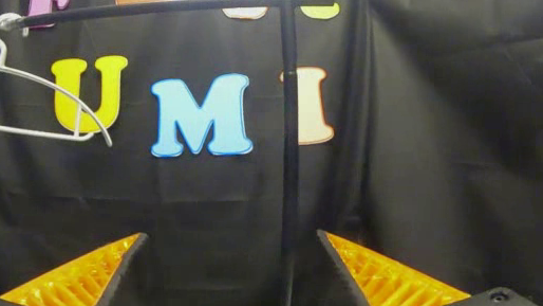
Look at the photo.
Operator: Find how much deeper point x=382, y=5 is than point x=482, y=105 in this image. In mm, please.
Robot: 368 millimetres
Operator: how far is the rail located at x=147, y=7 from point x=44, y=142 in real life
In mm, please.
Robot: 896 millimetres
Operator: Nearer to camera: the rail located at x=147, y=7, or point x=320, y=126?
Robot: The rail located at x=147, y=7
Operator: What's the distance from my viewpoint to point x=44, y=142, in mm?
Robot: 978 millimetres
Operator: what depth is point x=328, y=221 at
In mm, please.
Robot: 1148 millimetres
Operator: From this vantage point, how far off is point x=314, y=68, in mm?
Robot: 1152 millimetres
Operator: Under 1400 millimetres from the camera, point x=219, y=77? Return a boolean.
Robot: True
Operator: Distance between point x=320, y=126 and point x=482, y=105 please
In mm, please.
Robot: 561 millimetres
